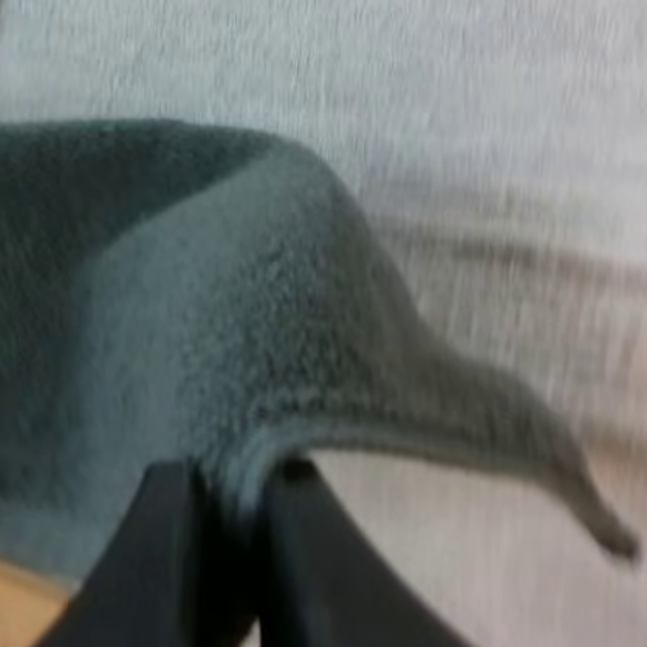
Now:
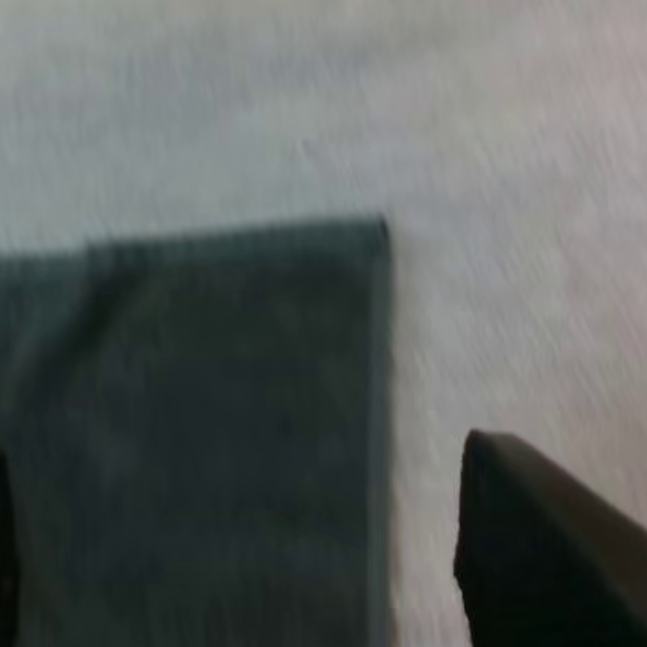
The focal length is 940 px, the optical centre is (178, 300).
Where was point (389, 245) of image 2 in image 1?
out of view
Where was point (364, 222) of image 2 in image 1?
out of view
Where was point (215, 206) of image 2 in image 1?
out of view
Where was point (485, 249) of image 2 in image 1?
out of view
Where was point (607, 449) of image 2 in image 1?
out of view
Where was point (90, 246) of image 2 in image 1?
out of view
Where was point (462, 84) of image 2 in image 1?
out of view
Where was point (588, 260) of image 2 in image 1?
out of view
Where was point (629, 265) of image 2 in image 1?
out of view
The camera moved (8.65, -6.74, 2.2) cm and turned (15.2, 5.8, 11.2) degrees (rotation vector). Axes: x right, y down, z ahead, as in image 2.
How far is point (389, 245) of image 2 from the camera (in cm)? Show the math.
Same point in image 1: out of view, so can't triangulate
Depth ≈ 41.2 cm
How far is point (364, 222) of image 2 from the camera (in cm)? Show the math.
Same point in image 1: out of view, so can't triangulate
Depth ≈ 42.1 cm
